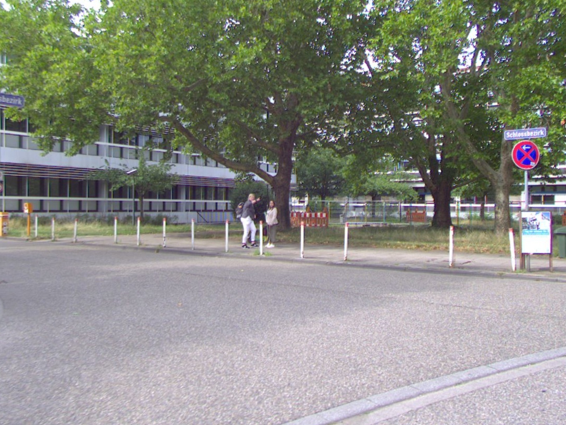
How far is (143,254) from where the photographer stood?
14.6 m

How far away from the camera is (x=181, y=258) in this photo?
1379cm

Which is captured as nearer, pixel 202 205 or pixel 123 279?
pixel 123 279

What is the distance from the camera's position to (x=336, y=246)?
17.4 metres

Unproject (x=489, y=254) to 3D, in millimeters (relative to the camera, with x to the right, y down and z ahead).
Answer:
(5551, 1089, 14402)

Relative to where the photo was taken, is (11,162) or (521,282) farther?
(11,162)

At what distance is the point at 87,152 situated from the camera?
3379 cm

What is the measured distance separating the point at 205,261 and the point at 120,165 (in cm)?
2489

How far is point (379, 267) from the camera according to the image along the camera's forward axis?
40.4ft

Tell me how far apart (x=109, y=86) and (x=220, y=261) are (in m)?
5.80

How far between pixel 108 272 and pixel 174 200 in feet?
101

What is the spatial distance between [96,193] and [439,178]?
2226 cm

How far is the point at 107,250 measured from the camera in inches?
628

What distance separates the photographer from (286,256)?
1371 cm

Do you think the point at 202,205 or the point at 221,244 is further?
the point at 202,205

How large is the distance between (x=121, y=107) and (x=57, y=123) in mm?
2825

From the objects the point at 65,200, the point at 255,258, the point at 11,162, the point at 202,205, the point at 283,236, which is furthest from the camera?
the point at 202,205

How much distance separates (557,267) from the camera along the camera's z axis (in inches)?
450

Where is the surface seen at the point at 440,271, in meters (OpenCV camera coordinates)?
(3.37, 1.22, 11.44)

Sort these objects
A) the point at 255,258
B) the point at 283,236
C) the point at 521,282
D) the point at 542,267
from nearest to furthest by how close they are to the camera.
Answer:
the point at 521,282, the point at 542,267, the point at 255,258, the point at 283,236

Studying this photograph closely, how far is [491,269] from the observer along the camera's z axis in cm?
1121

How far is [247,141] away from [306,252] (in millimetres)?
18933

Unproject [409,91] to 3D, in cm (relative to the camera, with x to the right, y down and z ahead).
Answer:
(543, -500, 2262)
